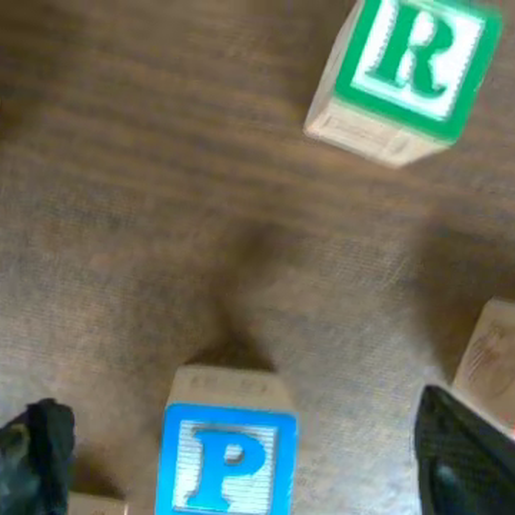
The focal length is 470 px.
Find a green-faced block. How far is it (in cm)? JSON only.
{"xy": [414, 50], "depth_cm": 10.0}
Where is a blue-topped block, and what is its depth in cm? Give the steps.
Position in the image: (229, 448)
Edges: (163, 439), (295, 450)
Apparent span = √((295 - 163)² + (450 - 439)²) = 132 px
Real span ≈ 3.0 cm
Distance from the camera = focal length × real span / apparent span = 470 × 3.0 / 132 = 10.7 cm
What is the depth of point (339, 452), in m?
0.14
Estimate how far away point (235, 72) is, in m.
0.13
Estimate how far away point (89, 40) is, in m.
0.13
